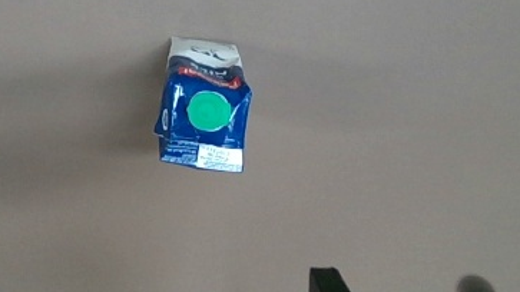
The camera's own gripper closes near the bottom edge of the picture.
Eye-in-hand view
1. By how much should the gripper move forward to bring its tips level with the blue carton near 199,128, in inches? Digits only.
11.1
